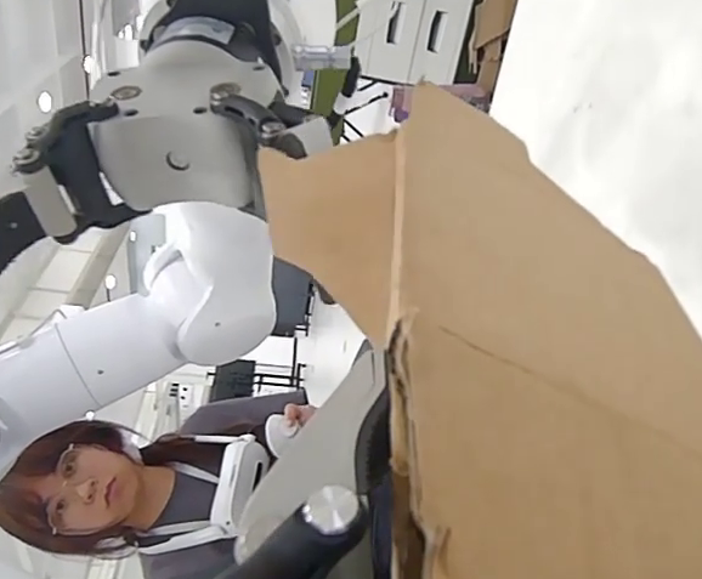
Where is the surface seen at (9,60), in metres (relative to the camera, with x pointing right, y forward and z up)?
(-3.149, 5.801, 2.106)

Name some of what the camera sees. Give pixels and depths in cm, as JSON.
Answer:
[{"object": "carton", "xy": [586, 458], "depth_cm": 8.0}]

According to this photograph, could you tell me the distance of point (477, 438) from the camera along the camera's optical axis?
7.6 cm

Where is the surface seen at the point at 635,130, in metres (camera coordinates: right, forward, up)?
(0.180, 0.359, 0.103)

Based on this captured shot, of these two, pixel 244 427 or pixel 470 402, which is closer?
pixel 470 402

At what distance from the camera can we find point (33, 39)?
6039 millimetres

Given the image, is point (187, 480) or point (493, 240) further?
point (187, 480)

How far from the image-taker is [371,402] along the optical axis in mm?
106

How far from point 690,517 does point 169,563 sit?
3.570 ft

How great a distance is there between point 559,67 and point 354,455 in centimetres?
47.2

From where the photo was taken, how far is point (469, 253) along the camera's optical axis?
11.0 cm

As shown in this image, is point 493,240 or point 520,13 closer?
point 493,240

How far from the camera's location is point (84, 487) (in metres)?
0.949

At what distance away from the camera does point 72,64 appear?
6579 millimetres

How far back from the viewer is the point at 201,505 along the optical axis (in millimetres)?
998

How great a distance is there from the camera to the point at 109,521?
0.959m

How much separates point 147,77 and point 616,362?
21.2 cm

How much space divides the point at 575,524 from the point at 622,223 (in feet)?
1.113
